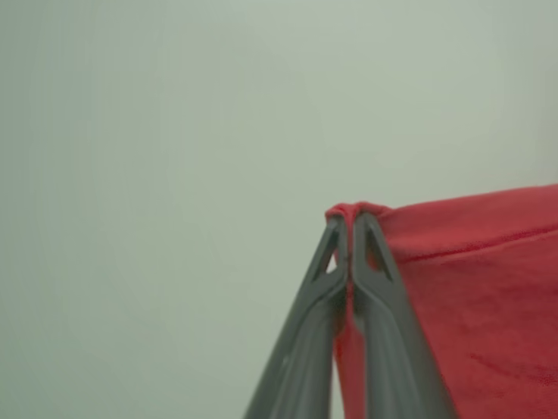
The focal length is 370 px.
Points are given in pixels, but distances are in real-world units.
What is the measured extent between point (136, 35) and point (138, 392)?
54.4 cm

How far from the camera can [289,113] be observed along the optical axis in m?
0.603

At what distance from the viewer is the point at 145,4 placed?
0.613 m

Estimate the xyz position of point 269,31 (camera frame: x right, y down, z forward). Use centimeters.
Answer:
(-1.4, -29.5, 61.8)

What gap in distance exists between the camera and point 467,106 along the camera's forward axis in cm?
62.1

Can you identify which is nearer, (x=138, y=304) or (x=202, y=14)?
(x=138, y=304)

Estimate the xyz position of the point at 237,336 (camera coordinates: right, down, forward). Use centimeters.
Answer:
(-5.9, 18.4, 54.6)

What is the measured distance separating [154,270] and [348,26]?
50.7cm

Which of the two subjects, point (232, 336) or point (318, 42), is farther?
point (318, 42)

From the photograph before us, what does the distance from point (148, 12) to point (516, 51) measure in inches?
24.72

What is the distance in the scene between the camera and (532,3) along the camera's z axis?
566 millimetres

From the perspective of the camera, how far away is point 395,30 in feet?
2.062

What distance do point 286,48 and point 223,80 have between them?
0.119 metres

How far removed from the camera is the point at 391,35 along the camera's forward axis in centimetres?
63.0

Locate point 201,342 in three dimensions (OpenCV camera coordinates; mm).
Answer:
(-109, 192, 548)

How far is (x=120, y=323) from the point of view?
0.549 metres

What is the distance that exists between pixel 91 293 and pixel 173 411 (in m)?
0.214

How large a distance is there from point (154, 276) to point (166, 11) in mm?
414

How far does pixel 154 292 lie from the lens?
0.550 meters

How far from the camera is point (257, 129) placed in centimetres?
59.6
